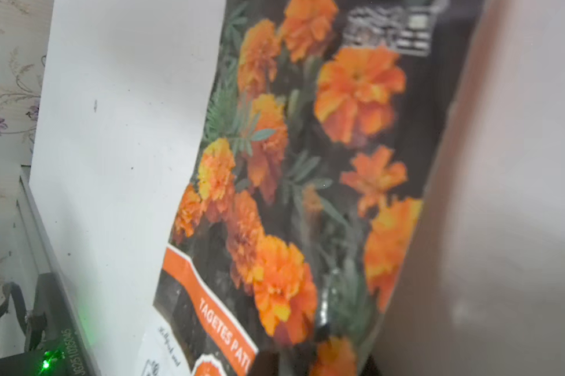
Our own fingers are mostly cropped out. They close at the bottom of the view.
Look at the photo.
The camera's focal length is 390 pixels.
Before approaching the marigold packet, the arm must first move 9 mm right and 67 mm up.
